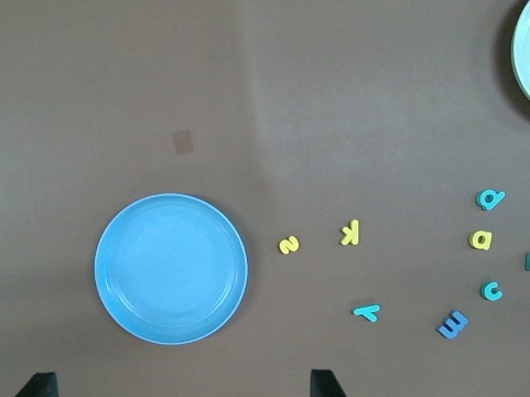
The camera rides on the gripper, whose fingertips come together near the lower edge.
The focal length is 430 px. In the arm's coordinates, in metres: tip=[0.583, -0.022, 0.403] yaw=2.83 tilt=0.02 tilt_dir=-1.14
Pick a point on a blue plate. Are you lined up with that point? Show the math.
Blue plate: pixel (171, 265)
Spot straight below the gripper: (209, 242)
Offset right in the picture ≈ -0.051 m
Offset up in the picture ≈ -0.030 m
Picture right, in the arm's axes = (cos(yaw), sin(yaw)) = (cos(2.83), sin(2.83)) = (-0.952, 0.307)
Picture up, in the arm's axes = (-sin(yaw), cos(yaw)) = (-0.307, -0.952)
Move = offset right * picture right + offset up * picture up = -0.051 * (-0.952, 0.307) + (-0.030) * (-0.307, -0.952) = (0.058, 0.013) m
New position = tip + move = (0.583, -0.022) + (0.058, 0.013) = (0.641, -0.009) m
Length of the move = sqrt(0.058^2 + 0.013^2) = 0.059 m
Lined up (within 0.02 m)? 0.059 >= 0.02, so no
